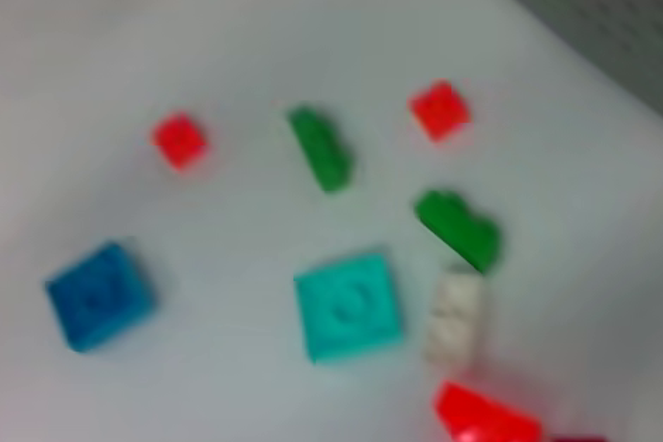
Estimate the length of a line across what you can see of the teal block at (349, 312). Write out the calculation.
Physical size: about 3.4 cm
Edge pixels: (339, 259), (358, 355)
Apparent size = sqrt((358 - 339)^2 + (355 - 259)^2) = 98 px
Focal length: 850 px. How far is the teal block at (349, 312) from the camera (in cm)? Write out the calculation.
Distance from the camera = focal length * physical size / apparent size = 850 * 3.4 / 98 = 29.5 cm
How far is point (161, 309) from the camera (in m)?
0.32
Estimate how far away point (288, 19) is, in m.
0.35
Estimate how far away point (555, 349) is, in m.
0.27
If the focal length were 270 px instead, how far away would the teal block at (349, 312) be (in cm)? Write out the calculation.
Distance from the camera = focal length * physical size / apparent size = 270 * 3.4 / 98 = 9.4 cm
